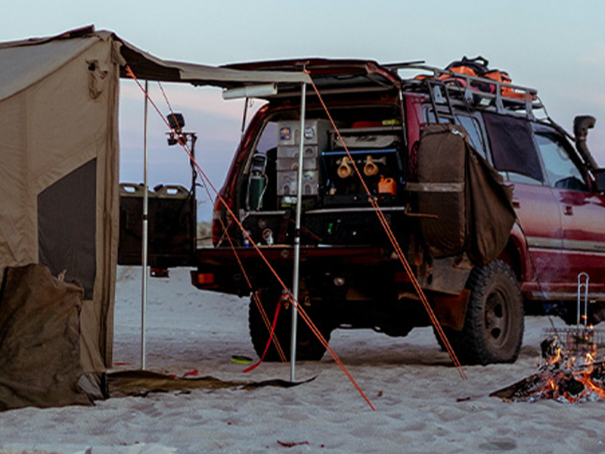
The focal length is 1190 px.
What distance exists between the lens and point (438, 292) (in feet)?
29.1

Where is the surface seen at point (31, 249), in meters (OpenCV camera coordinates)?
(-1.59, 0.13, 6.98)

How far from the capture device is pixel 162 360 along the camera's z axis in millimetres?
10460

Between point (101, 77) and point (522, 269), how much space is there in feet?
13.3

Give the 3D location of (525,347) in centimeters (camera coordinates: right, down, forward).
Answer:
(236, 128, 1260)

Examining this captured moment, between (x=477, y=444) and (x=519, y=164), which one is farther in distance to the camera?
(x=519, y=164)

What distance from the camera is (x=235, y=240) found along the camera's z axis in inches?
373

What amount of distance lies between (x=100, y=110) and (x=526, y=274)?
13.2ft

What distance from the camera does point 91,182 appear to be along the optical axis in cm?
741

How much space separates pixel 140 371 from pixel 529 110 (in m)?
4.33

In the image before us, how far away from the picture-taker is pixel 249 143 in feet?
31.6

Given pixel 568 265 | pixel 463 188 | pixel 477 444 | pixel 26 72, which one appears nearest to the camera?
pixel 477 444

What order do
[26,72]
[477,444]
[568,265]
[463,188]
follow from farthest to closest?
[568,265], [463,188], [26,72], [477,444]

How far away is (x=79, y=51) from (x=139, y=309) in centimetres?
1332

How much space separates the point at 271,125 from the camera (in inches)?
381

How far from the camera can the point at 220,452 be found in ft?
17.9

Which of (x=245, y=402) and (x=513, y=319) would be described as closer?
(x=245, y=402)

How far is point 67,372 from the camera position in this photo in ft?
22.5

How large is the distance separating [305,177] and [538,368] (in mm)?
2296

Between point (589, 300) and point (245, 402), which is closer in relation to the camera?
point (245, 402)

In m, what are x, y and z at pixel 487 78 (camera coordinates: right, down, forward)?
(1.62, -1.30, 10.40)

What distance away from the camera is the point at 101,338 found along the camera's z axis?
24.3ft

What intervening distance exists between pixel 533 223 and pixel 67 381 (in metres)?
4.44
